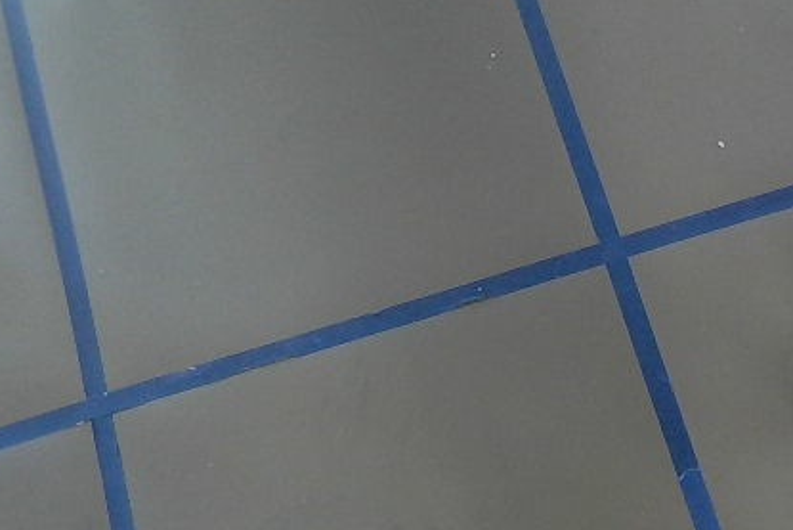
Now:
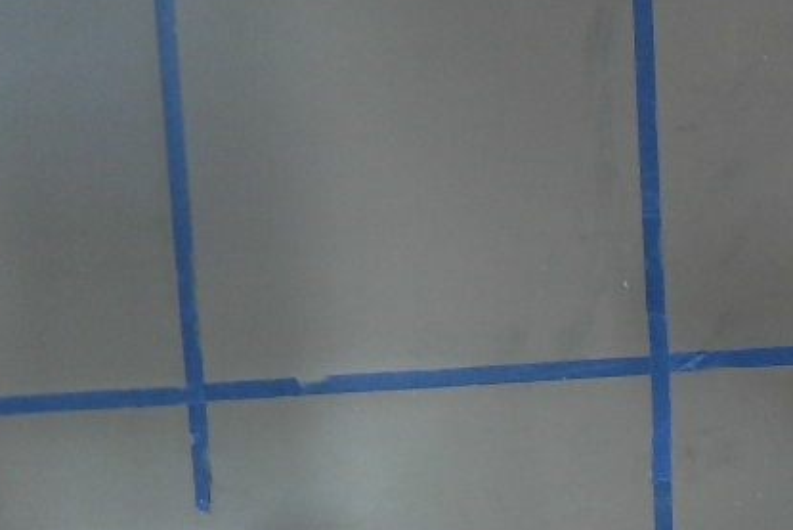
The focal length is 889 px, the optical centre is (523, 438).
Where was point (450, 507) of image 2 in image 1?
out of view
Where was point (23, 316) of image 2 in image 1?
out of view
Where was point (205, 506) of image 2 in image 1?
out of view
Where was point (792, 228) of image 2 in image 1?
out of view
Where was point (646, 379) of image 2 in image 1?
out of view
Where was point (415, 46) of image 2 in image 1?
out of view
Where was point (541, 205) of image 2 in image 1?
out of view
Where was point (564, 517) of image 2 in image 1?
out of view
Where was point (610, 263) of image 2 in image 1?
out of view
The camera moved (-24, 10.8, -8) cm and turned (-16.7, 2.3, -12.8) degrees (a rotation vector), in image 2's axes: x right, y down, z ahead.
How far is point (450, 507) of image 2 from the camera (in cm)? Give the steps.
Same point in image 1: out of view, so can't triangulate
Depth by eye ≈ 47.6 cm
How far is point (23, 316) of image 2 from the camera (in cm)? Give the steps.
Same point in image 1: out of view, so can't triangulate
Depth by eye ≈ 46.9 cm
